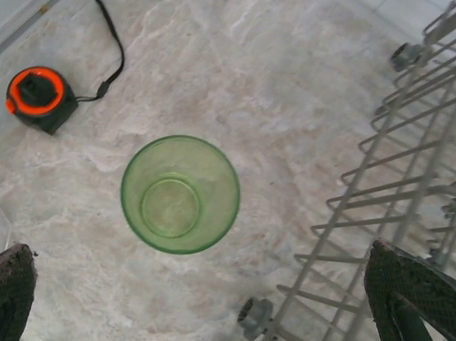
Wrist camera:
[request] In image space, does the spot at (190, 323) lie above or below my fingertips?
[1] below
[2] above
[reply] 1
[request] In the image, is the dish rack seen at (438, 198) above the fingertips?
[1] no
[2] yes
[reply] 2
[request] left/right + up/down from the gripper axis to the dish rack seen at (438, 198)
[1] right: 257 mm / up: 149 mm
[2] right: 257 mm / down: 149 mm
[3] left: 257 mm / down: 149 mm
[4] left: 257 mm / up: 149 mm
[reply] 2
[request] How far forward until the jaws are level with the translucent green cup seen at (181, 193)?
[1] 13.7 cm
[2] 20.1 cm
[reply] 2
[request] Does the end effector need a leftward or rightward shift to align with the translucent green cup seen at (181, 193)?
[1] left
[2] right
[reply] 1
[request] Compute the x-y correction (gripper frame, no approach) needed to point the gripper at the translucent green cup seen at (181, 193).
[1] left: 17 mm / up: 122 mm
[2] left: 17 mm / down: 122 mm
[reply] 2
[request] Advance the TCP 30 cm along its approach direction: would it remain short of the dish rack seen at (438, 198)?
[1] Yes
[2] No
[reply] 2
